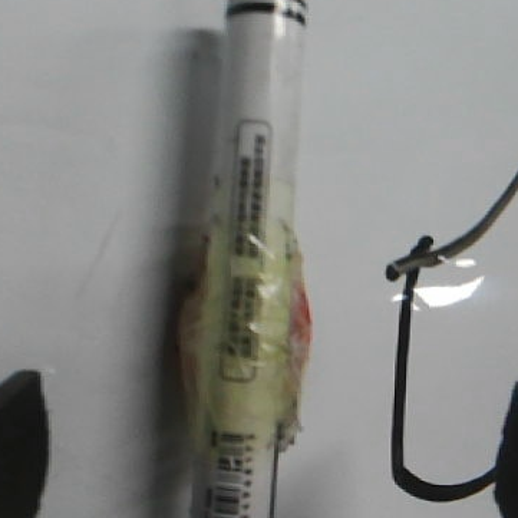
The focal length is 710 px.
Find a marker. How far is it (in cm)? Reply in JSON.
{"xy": [244, 343], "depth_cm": 11.7}
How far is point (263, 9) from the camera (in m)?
0.122
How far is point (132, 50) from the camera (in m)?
0.129
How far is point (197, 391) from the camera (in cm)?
12.1
